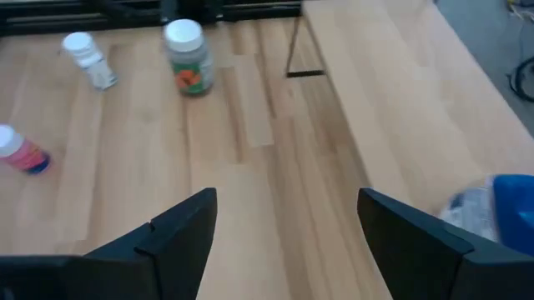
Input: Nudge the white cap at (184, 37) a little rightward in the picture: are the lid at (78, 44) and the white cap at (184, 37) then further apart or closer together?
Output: Further apart.
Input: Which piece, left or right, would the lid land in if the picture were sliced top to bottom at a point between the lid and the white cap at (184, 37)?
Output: Left.
